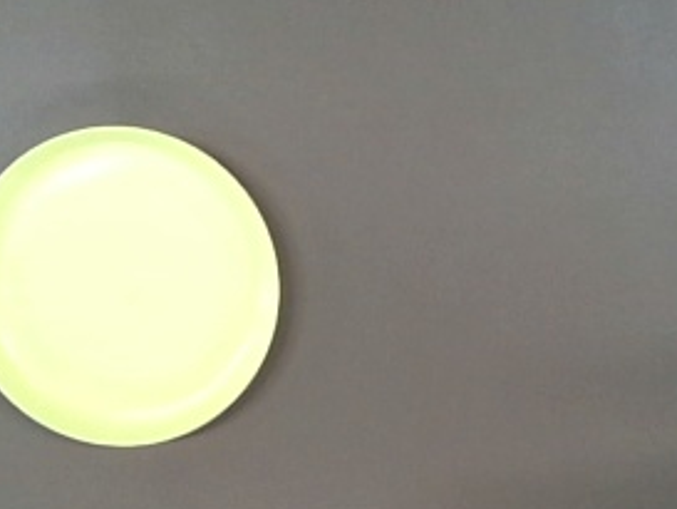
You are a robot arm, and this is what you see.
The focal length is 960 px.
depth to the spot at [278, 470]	57 centimeters
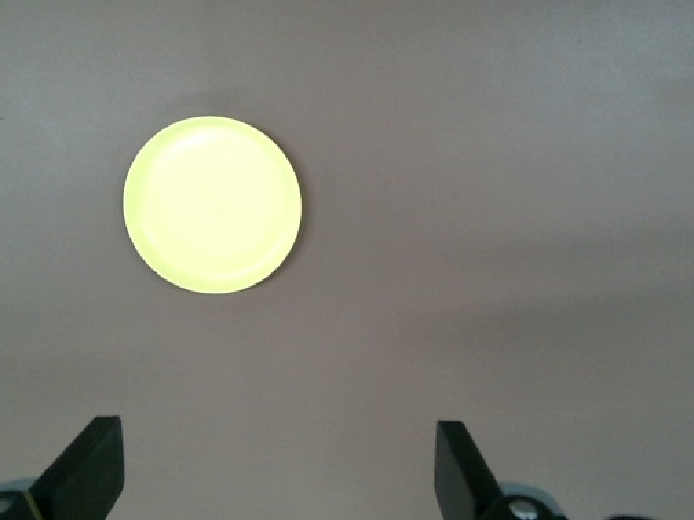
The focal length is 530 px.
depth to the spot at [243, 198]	56 centimeters
